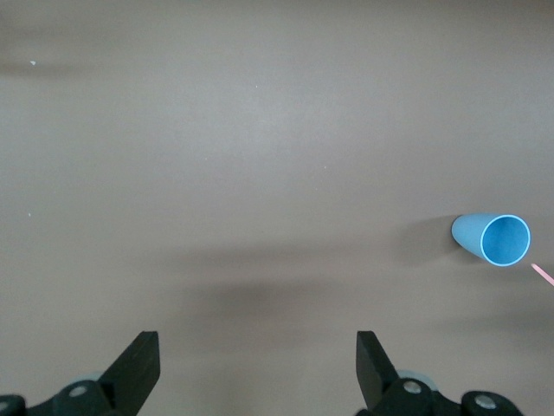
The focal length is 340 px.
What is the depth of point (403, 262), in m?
0.618
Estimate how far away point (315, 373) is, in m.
0.639
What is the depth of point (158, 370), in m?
0.153
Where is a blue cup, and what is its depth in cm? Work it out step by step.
Position in the image: (497, 237)
Edge pixels: (489, 262), (492, 213)
Size in the image = sqrt((492 - 489)**2 + (262 - 213)**2) = 49 px
Physical size ~ 8.1 cm
Depth = focal length * physical size / size in the image = 340 * 8.1 / 49 = 56.2 cm
